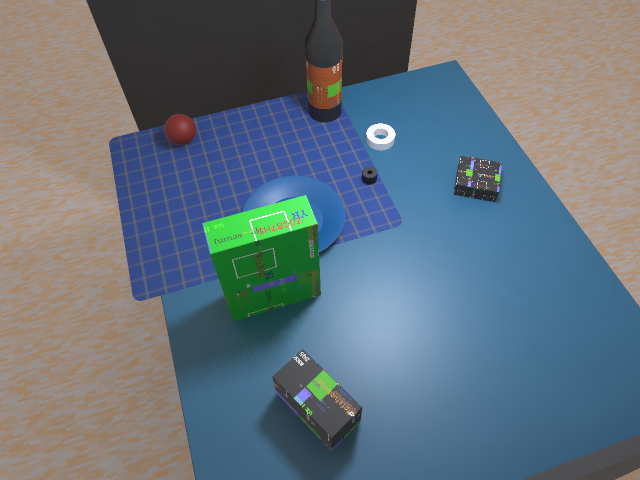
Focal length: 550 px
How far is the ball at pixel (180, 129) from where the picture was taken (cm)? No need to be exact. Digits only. 115
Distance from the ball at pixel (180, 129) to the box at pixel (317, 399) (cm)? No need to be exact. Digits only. 65
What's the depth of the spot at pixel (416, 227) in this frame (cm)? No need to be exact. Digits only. 107
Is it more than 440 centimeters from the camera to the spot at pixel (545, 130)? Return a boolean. False
